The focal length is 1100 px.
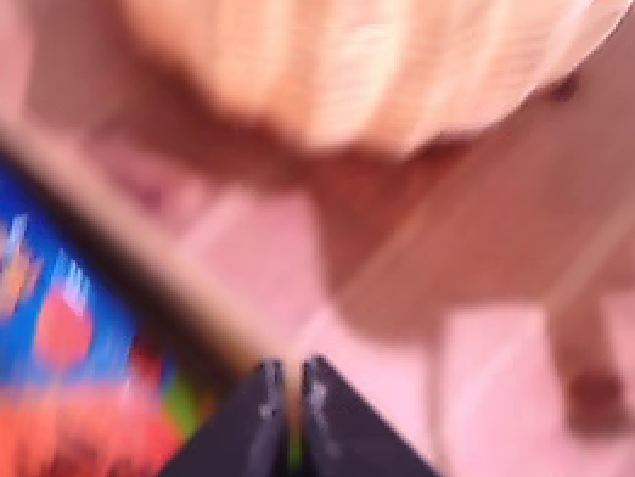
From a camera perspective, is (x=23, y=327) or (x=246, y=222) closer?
(x=23, y=327)

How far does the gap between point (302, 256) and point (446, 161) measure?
57 mm

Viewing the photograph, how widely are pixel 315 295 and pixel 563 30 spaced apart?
0.107m

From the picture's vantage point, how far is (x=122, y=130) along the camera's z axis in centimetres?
34.5

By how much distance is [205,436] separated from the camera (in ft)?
0.363

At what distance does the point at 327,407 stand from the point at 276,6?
16.3 cm

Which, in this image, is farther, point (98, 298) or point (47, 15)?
point (47, 15)

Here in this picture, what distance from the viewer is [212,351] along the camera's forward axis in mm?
294

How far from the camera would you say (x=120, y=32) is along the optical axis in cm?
35.6

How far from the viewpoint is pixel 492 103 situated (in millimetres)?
309

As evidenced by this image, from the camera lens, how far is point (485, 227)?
0.347m

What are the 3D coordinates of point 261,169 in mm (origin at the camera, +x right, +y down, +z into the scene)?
(-18, -22, 345)

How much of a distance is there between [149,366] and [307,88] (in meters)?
0.083

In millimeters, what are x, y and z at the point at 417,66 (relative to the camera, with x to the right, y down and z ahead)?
(25, -44, 279)

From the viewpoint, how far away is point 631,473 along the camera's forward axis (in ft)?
1.075

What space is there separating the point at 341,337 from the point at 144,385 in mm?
79

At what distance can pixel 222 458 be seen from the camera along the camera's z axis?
105 mm

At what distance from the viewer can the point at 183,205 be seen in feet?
1.112

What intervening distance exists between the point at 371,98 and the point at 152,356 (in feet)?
0.293

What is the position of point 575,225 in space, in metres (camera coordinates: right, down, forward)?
(0.081, -0.004, 0.350)
